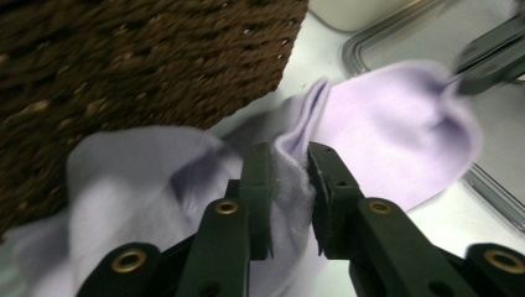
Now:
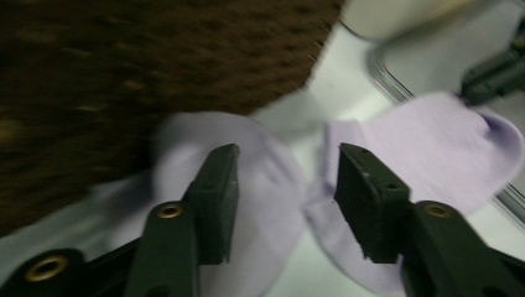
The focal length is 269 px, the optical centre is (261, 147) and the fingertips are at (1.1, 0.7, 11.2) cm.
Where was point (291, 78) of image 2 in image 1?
[256, 80]
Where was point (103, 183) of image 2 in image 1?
[22, 227]
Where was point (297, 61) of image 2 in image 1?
[260, 61]
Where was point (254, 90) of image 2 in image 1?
[213, 98]
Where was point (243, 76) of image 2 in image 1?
[197, 83]
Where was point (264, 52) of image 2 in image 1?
[219, 54]
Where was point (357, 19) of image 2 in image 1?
[330, 10]
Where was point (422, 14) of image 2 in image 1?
[398, 1]
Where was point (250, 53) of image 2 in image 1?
[202, 57]
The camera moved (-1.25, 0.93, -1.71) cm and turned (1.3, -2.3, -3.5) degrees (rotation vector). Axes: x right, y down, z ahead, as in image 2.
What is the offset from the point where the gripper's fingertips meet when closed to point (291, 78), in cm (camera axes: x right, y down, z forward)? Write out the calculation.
Match in image 1: (256, 80)
Lens distortion: small
Corrected for the turn = (256, 80) rotated by (-1.3, 2.3, 3.5) degrees = (271, 87)
Disparity in x = 271 − 291 = -20 px
Pixels from centre = 271 − 261 = 10 px
Depth = (focal length × move right − pixels from centre × move ahead) / disparity = (269 × (-1.25) − 10 × (-1.71)) / (-20) = (-336.25 − (-17.1)) / (-20) = -319.15 / (-20) = 16.0 cm
Right of the camera = (x − centre x) × depth / focal length = (291 − 261) × 16.0 / 269 = 1.8 cm
Down from the camera = (y − centre y) × depth / focal length = (78 − 147) × 16.0 / 269 = -4.1 cm
From the fingertips = (right, down, depth) − fingertips = (1.8, -4.1, 16.0) − (1.1, 0.7, 11.2) = (0.7, -4.8, 4.8) cm
Between the fingers? no
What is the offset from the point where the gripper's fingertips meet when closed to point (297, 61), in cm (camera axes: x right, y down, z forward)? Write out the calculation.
Match in image 1: (260, 61)
Lens distortion: small
Corrected for the turn = (260, 61) rotated by (-1.3, 2.3, 3.5) degrees = (276, 68)
Disparity in x = 276 − 297 = -21 px
Pixels from centre = 276 − 261 = 15 px
Depth = (focal length × move right − pixels from centre × move ahead) / disparity = (269 × (-1.25) − 15 × (-1.71)) / (-21) = (-336.25 − (-25.65)) / (-21) = -310.6 / (-21) = 14.8 cm
Right of the camera = (x − centre x) × depth / focal length = (297 − 261) × 14.8 / 269 = 2.0 cm
Down from the camera = (y − centre y) × depth / focal length = (61 − 147) × 14.8 / 269 = -4.7 cm
From the fingertips = (right, down, depth) − fingertips = (2.0, -4.7, 14.8) − (1.1, 0.7, 11.2) = (0.9, -5.4, 3.6) cm
Between the fingers? no
